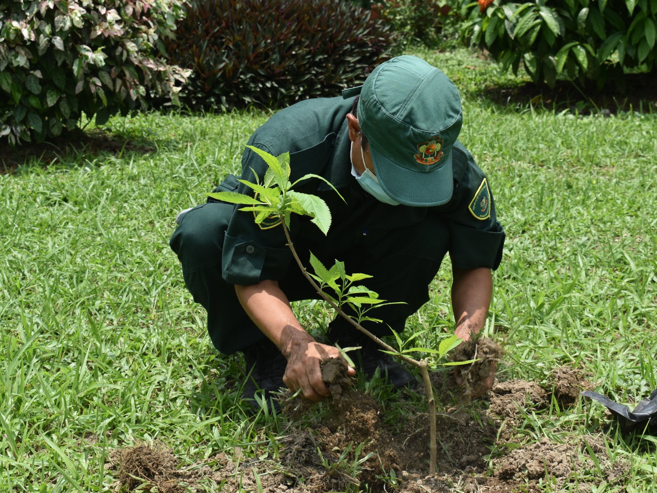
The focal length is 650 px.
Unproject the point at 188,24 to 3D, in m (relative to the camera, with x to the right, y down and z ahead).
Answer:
(-1.18, -1.86, 5.46)

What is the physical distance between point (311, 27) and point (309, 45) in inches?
6.2

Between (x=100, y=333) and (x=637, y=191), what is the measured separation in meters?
2.74

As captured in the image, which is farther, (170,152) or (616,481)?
(170,152)

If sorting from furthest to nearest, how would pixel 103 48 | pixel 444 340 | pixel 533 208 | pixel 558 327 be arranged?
pixel 103 48
pixel 533 208
pixel 558 327
pixel 444 340

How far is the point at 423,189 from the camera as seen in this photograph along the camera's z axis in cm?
152

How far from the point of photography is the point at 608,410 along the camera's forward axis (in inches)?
74.1

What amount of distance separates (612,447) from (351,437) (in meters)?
0.75

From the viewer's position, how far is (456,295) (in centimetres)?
195

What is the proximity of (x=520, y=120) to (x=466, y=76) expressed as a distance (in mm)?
2075

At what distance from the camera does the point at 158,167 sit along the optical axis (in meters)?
3.76

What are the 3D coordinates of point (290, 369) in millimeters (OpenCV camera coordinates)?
(-91, 294, 1545)

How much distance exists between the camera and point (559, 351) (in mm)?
2160

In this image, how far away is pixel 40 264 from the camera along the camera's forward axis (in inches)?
108

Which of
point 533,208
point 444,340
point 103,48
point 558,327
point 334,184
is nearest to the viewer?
point 444,340

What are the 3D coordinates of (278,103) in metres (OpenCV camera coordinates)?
(-0.43, -1.25, 5.63)

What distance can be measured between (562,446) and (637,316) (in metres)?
0.84

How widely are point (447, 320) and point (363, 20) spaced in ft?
14.9

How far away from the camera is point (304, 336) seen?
5.12 feet

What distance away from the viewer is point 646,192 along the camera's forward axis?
3.36 m

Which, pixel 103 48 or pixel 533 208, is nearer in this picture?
pixel 533 208

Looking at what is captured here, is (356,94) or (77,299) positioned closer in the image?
(356,94)

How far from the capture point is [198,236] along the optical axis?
1.84m
